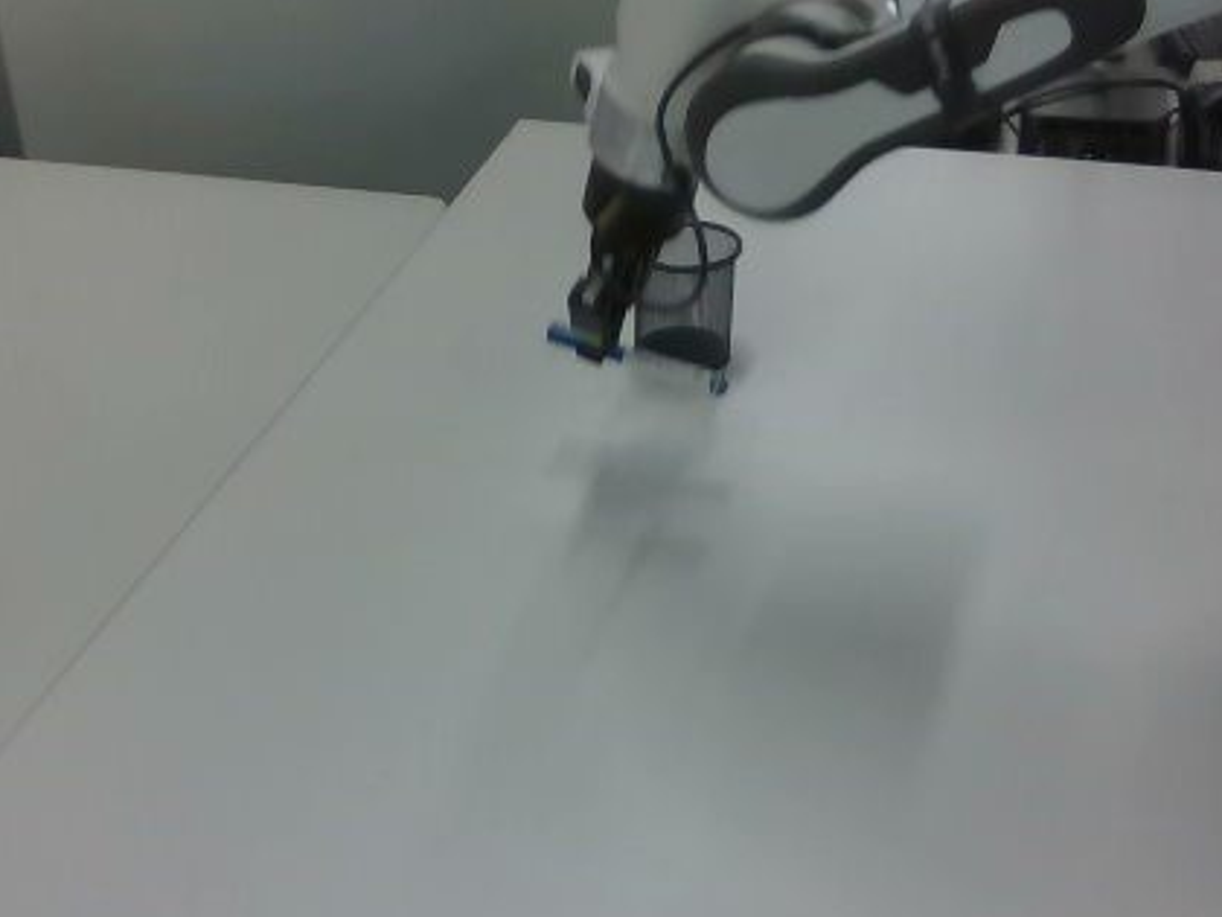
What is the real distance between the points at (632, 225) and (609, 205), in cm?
2.1
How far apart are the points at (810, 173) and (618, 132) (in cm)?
17.5
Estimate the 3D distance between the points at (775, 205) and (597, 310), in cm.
21.0
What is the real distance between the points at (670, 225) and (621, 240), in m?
0.034
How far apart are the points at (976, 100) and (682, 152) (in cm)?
22.5
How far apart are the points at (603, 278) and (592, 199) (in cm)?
5.4
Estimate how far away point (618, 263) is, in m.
1.219
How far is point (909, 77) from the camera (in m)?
0.963
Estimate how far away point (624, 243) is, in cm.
120.8
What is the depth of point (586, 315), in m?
1.243
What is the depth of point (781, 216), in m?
1.044
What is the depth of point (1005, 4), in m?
0.928
